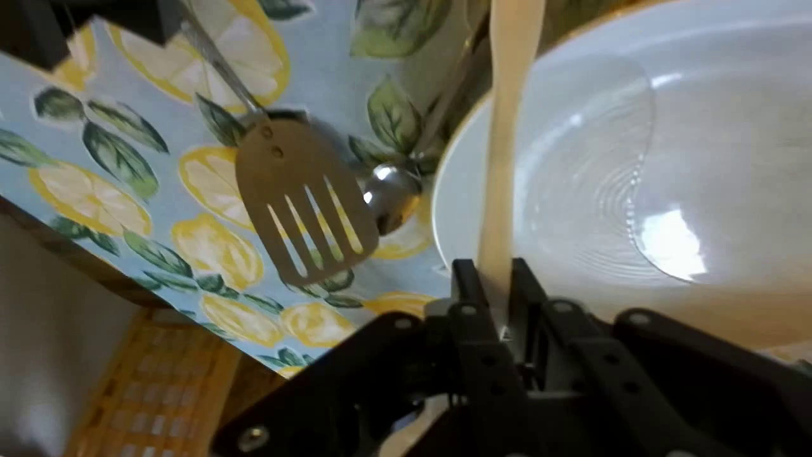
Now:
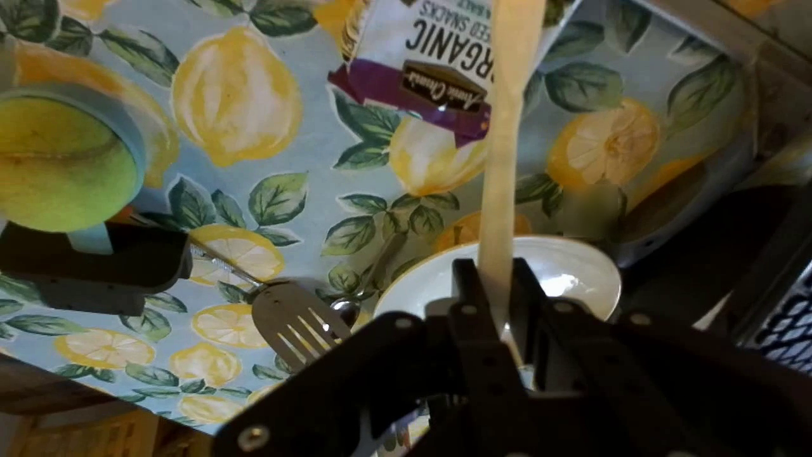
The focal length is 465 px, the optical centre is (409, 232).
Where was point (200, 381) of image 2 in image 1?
[217, 276]
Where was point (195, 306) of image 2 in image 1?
[177, 143]
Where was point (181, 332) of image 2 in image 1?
[172, 190]
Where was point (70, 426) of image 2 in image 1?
[176, 325]
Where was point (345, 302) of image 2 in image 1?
[395, 169]
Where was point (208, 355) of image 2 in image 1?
[217, 238]
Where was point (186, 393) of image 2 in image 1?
[204, 291]
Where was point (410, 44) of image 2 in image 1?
out of view
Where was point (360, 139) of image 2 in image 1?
out of view
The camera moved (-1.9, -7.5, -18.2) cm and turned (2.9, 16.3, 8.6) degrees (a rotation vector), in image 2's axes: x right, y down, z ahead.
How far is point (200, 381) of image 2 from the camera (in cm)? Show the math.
Match in image 1: (217, 276)
Lens distortion: small
Corrected for the turn = (217, 276) rotated by (-2.9, -16.3, -8.6) degrees = (47, 355)
Parallax in x = 47 - 200 = -153 px
Pixels from centre = 47 - 409 = -362 px
Depth = (focal length · move right - pixels from centre · move ahead) / parallax = (465 · (-1.9) - (-362) · (-18.2)) / (-153) = (-883.5 - 6588.4) / (-153) = -7471.9 / (-153) = 48.8 cm
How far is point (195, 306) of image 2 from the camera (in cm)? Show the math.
Match in image 1: (177, 143)
Lens distortion: small
Corrected for the turn = (177, 143) rotated by (-2.9, -16.3, -8.6) degrees = (-31, 205)
Parallax in x = -31 - 195 = -226 px
Pixels from centre = -31 - 409 = -440 px
Depth = (focal length · move right - pixels from centre · move ahead) / parallax = (465 · (-1.9) - (-440) · (-18.2)) / (-226) = (-883.5 - 8008) / (-226) = -8891.5 / (-226) = 39.3 cm
